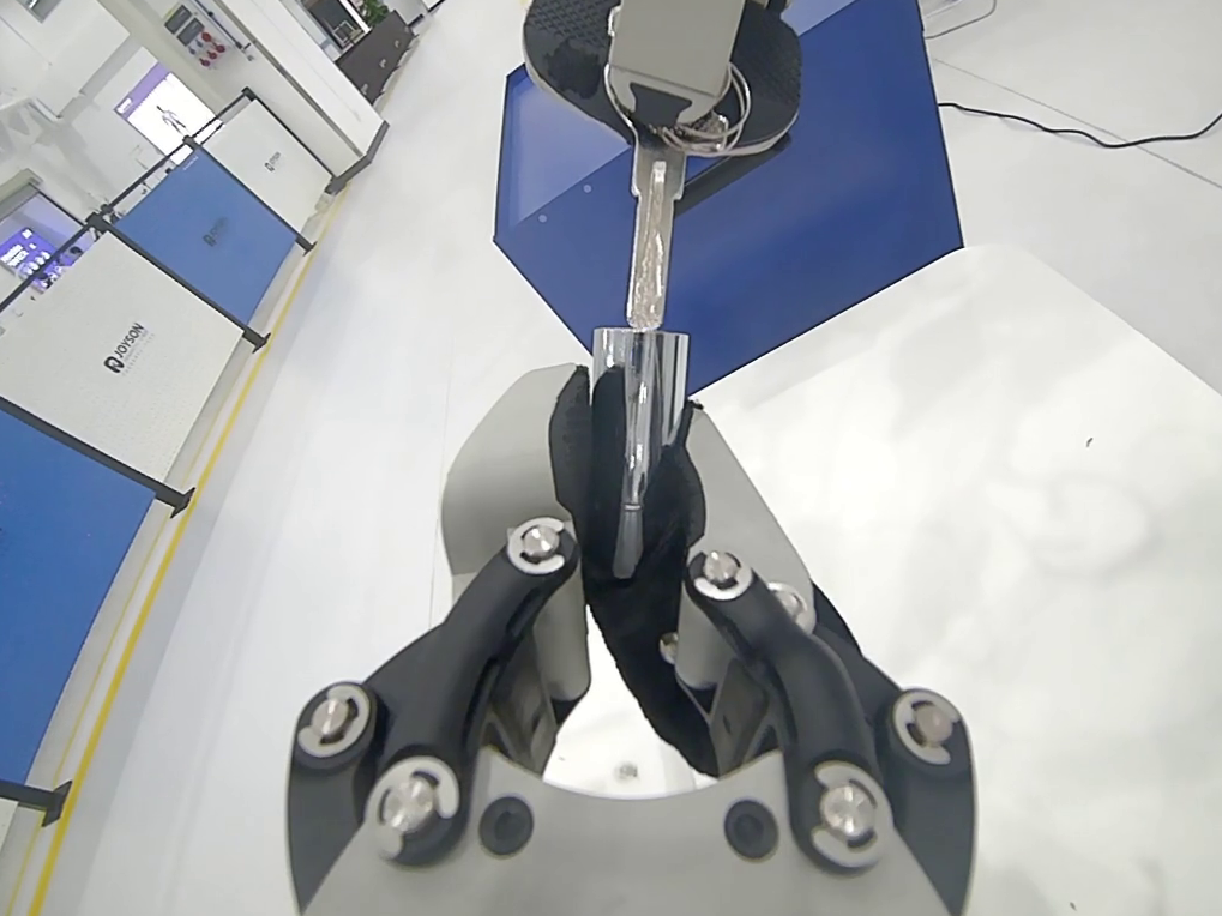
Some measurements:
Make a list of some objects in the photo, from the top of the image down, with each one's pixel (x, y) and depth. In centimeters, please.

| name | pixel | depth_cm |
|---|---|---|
| white partition panel | [251, 144] | 473.0 |
| blue partition panel | [199, 221] | 385.1 |

